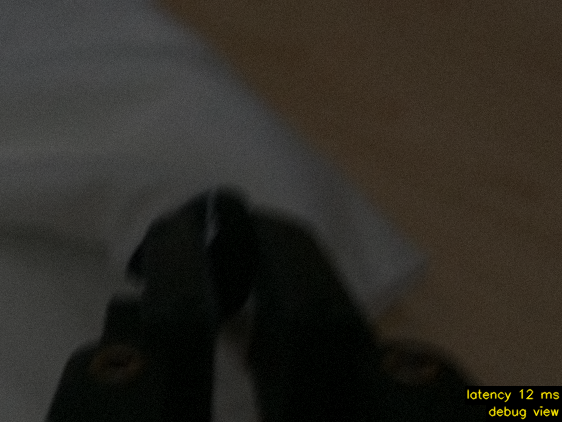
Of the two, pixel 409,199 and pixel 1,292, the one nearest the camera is pixel 1,292.
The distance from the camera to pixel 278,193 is 127 mm.
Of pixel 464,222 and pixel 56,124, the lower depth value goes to pixel 56,124.
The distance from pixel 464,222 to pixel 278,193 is 93 mm.
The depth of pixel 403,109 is 229 mm.
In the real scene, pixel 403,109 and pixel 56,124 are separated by 133 mm, point to point.
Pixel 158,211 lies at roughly 109 mm from the camera.
